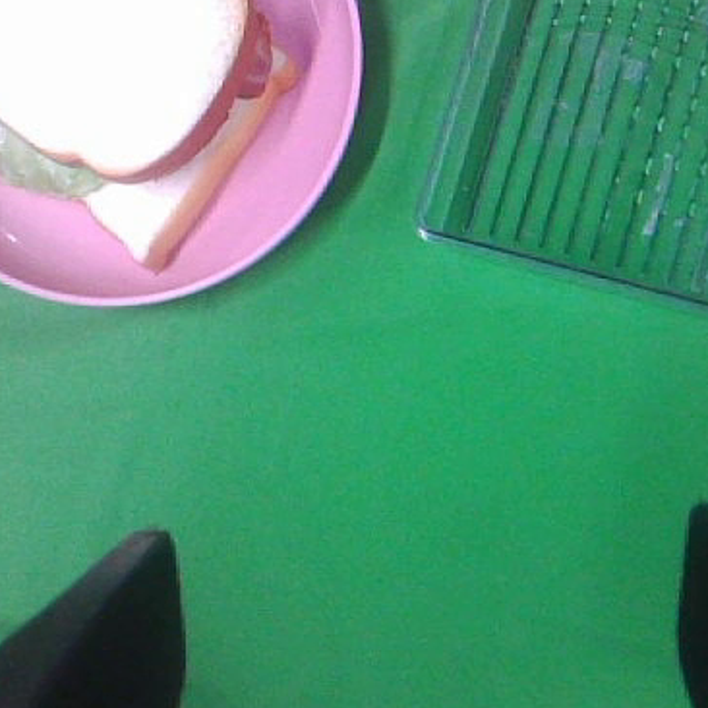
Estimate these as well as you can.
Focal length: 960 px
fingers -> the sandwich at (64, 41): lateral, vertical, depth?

Approximately 13.5 centimeters left, 4.3 centimeters up and 31.8 centimeters forward.

